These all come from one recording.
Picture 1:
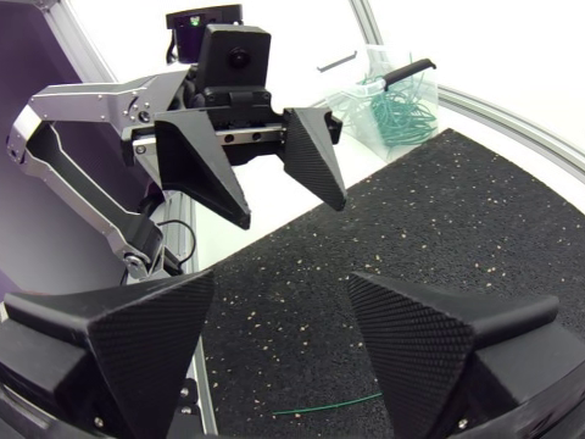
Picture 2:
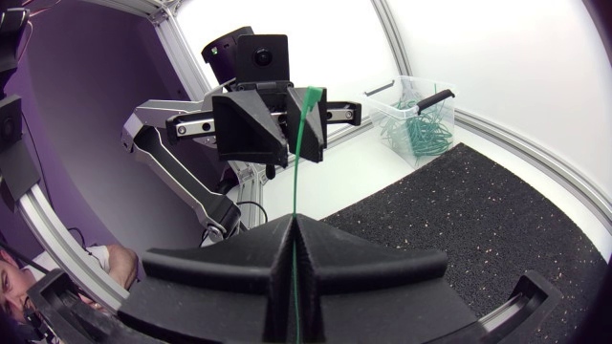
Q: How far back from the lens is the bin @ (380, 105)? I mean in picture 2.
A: 19.2 inches
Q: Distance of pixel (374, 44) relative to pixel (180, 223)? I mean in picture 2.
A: 73.2 inches
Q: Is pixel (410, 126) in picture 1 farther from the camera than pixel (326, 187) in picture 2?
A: no
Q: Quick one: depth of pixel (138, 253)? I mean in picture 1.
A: 14.8 inches
